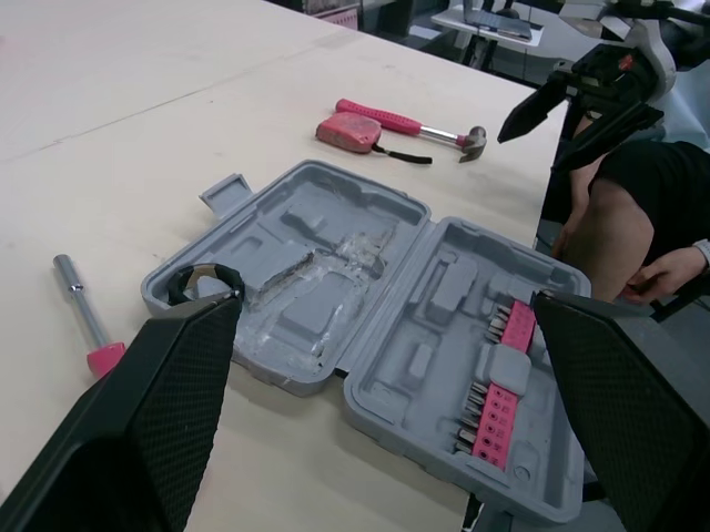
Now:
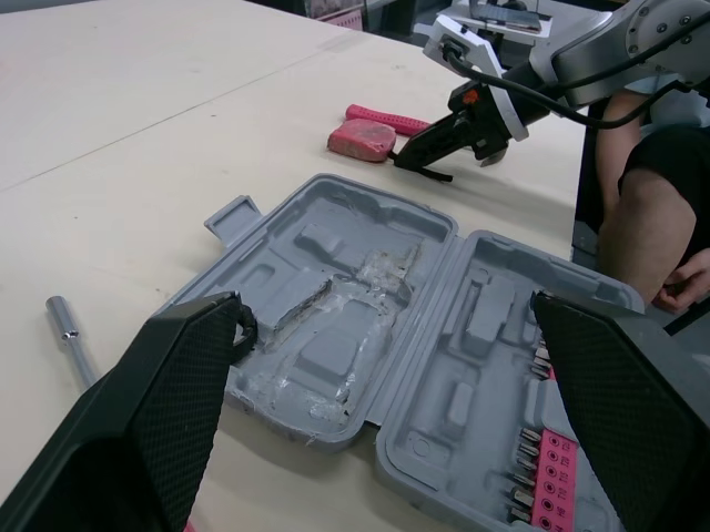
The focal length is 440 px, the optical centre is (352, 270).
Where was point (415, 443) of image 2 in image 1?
[378, 392]
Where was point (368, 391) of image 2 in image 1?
[340, 346]
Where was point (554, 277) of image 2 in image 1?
[514, 261]
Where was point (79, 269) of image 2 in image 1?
[82, 233]
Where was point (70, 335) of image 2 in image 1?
[75, 288]
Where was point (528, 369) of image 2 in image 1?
[483, 336]
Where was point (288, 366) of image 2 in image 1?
[271, 323]
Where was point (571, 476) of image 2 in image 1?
[510, 421]
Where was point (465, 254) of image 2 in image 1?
[435, 236]
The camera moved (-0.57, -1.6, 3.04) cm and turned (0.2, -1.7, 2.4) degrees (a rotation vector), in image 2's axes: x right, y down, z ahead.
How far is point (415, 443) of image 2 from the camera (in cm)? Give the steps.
In image 1: (378, 392)
Lens distortion: small
With the camera's turn undone = (378, 392) rotated by (-0.2, 1.7, -2.4) degrees = (396, 392)
Shift in y = 392 - 443 = -51 px
Pixels from centre = 392 - 270 = 122 px
Depth = (focal length * move down - pixels from centre * move ahead) / shift = (440 * (-1.6) - 122 * 3.04) / (-51) = (-704 - 370.88) / (-51) = -1074.88 / (-51) = 21.1 cm
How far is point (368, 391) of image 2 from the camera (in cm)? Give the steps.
In image 1: (340, 346)
Lens distortion: small
With the camera's turn undone = (340, 346) rotated by (-0.2, 1.7, -2.4) degrees = (356, 348)
Shift in y = 348 - 391 = -43 px
Pixels from centre = 348 - 270 = 78 px
Depth = (focal length * move down - pixels from centre * move ahead) / shift = (440 * (-1.6) - 78 * 3.04) / (-43) = (-704 - 237.12) / (-43) = -941.12 / (-43) = 21.9 cm
